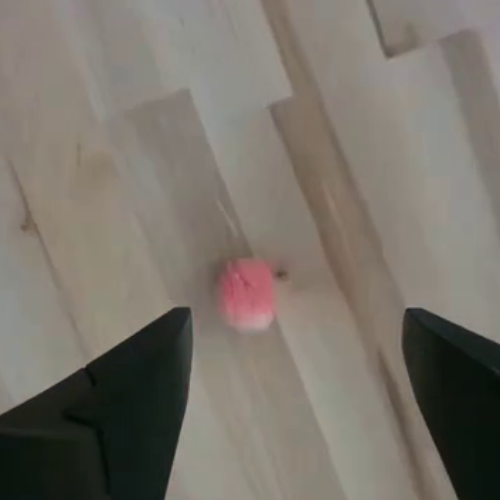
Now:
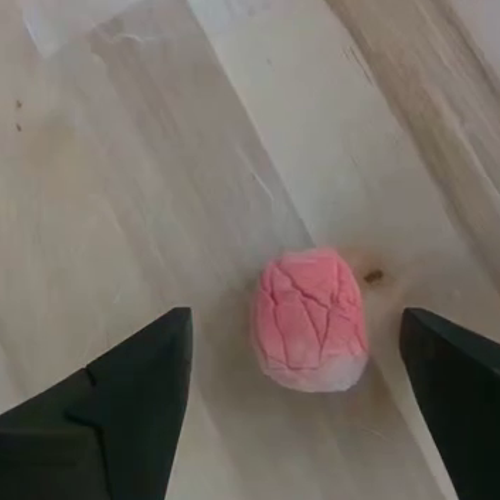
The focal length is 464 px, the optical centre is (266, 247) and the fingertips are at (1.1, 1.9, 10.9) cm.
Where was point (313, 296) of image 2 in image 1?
[250, 284]
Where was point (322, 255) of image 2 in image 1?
[256, 263]
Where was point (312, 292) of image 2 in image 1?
[250, 282]
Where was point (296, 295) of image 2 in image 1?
[242, 283]
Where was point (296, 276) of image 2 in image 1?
[242, 273]
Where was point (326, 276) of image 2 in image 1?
[257, 274]
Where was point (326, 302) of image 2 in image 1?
[257, 288]
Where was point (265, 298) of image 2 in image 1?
[227, 284]
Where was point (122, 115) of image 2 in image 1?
[147, 163]
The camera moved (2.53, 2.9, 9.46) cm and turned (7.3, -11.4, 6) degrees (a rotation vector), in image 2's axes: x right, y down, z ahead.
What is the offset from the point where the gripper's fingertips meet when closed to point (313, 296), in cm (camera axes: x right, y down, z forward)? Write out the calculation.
Same point in image 1: (250, 284)
Lens distortion: small
With the camera's turn undone = (250, 284) rotated by (-7.3, 11.4, -6) degrees = (351, 342)
Parallax in y = 342 - 296 = 46 px
Pixels from centre = 342 - 247 = 95 px
Depth = (focal length * move down - pixels from centre * move ahead) / parallax = (464 * 2.9 - 95 * 9.46) / 46 = (1345.6 - 898.7) / 46 = 446.9 / 46 = 9.7 cm
Right of the camera = (x - centre x) * depth / focal length = (313 - 266) * 9.7 / 464 = 1.0 cm
Down from the camera = (y - centre y) * depth / focal length = (296 - 247) * 9.7 / 464 = 1.0 cm
Offset = (right, down, depth) - fingertips = (1.0, 1.0, 9.7) - (1.1, 1.9, 10.9) = (-0.1, -0.9, -1.2) cm
Is that point where the fingertips would close? maybe
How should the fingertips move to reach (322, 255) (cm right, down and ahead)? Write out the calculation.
Same point in image 1: (256, 263)
Lens distortion: small
With the camera's turn undone = (256, 263) rotated by (-7.3, 11.4, -6) degrees = (355, 320)
Parallax in y = 320 - 255 = 65 px
Pixels from centre = 320 - 247 = 73 px
Depth = (focal length * move down - pixels from centre * move ahead) / parallax = (464 * 2.9 - 73 * 9.46) / 65 = (1345.6 - 690.58) / 65 = 655.02 / 65 = 10.1 cm
Right of the camera = (x - centre x) * depth / focal length = (322 - 266) * 10.1 / 464 = 1.2 cm
Down from the camera = (y - centre y) * depth / focal length = (255 - 247) * 10.1 / 464 = 0.2 cm
Offset = (right, down, depth) - fingertips = (1.2, 0.2, 10.1) - (1.1, 1.9, 10.9) = (0.1, -1.7, -0.8) cm
Is that point where the fingertips would close? no
